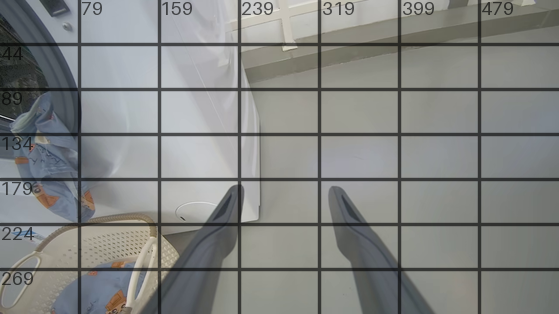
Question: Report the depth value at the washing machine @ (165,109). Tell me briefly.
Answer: 10 in, roughly.

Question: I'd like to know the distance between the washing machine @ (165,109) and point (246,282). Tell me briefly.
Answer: Around 13 in, point to point.

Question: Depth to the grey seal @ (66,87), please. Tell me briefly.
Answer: 10 in, roughly.

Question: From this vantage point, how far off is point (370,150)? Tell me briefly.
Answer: I'd estimate 22 in.

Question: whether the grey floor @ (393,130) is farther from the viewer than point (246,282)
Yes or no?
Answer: yes

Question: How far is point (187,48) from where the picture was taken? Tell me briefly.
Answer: Depth: 10 in.

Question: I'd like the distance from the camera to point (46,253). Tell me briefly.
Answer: Roughly 16 in from the viewpoint.

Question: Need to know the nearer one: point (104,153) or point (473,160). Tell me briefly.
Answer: It looks like point (104,153) is nearer.

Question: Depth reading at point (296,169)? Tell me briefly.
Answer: Depth: 22 in.

